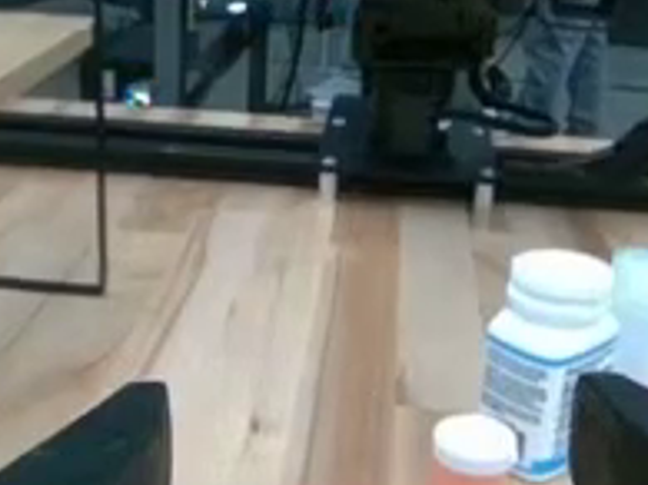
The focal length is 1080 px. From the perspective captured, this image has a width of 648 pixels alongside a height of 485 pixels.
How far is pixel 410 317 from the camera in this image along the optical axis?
1.872 feet

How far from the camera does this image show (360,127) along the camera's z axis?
0.802m

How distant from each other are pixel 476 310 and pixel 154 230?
207mm

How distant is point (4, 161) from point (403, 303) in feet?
1.132

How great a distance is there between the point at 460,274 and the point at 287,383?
0.169 metres

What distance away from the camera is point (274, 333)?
0.544 m

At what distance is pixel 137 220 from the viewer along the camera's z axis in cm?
67.9

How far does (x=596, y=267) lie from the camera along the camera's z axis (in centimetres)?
43.2

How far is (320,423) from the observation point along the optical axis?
0.464 m

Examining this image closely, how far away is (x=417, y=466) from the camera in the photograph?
0.438m

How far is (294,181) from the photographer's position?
765 millimetres

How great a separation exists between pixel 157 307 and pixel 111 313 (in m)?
0.024

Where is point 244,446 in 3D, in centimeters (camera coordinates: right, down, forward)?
(-3.4, 8.4, 44.3)

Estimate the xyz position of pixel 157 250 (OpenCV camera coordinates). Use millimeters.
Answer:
(-99, 5, 634)

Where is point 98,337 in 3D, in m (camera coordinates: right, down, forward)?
(-0.112, 0.047, 0.528)

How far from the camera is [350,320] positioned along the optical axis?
56.2 cm
